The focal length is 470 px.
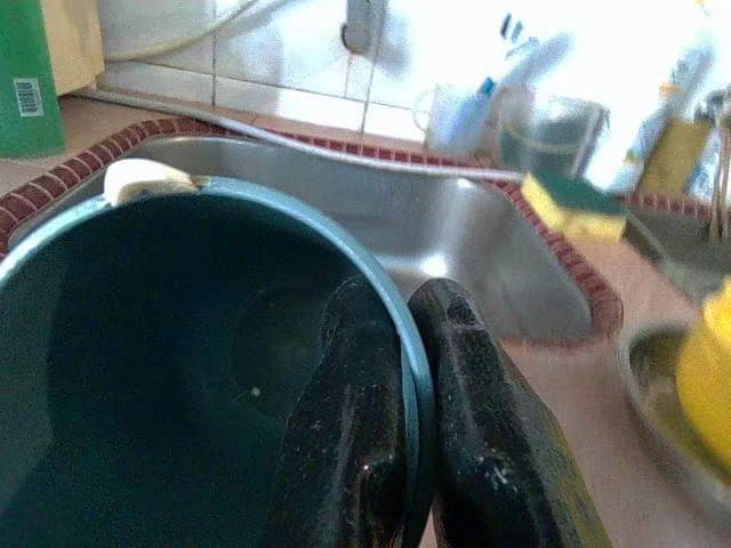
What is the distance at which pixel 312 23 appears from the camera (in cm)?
52.4

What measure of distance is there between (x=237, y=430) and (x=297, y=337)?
2.8 centimetres

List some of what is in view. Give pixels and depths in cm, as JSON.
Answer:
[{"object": "dark teal bowl", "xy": [173, 344], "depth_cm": 11.0}]

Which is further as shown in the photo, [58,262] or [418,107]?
[418,107]

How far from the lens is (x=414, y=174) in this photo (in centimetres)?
52.5

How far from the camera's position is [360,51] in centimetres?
48.2

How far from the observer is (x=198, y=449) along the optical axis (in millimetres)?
107

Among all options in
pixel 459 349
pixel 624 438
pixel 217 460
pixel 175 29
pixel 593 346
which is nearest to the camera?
pixel 459 349

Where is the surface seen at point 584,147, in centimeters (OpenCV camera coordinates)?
(24.1, -13.9, 51.6)

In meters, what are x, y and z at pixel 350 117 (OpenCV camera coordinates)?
(-0.024, -0.194, 0.580)

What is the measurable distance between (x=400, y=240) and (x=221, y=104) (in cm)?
27.6

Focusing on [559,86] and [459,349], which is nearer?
[459,349]

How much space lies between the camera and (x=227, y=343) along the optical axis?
0.396ft

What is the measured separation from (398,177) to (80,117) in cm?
32.4

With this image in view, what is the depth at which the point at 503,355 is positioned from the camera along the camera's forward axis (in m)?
0.061

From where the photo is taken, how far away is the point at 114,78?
539mm

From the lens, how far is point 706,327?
0.189 meters

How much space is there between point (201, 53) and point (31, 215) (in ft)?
1.065
